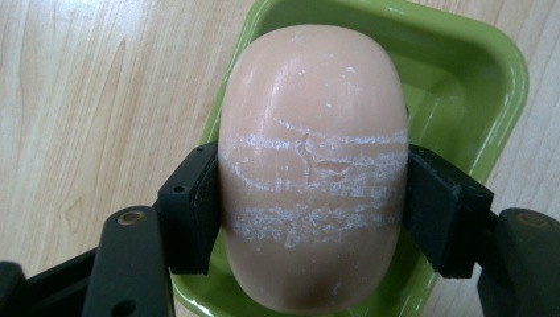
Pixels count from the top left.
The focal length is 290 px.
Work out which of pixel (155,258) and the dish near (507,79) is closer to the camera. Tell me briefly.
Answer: Going with pixel (155,258).
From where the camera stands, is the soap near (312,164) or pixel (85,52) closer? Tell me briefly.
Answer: Going with the soap near (312,164).
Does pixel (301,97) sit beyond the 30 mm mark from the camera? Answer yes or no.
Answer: yes
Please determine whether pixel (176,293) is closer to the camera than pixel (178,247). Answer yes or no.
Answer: no
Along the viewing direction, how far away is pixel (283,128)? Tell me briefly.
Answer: Around 64 mm.
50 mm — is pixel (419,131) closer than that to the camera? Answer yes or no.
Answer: no
